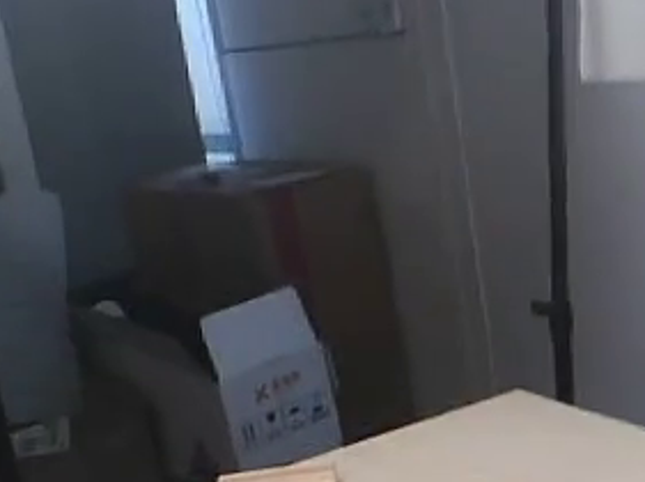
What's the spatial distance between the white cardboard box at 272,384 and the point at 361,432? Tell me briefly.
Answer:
0.35 m
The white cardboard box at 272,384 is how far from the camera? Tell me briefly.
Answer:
Approximately 1.97 m.
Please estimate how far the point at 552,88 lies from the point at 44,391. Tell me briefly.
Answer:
Straight line: 1.25 m.
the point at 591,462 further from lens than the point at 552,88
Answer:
No
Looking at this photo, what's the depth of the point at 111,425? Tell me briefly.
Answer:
Estimated at 2.17 m.
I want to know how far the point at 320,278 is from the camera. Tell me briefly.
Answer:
Roughly 2.19 m.
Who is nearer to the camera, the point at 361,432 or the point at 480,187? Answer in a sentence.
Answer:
It looks like the point at 480,187 is nearer.
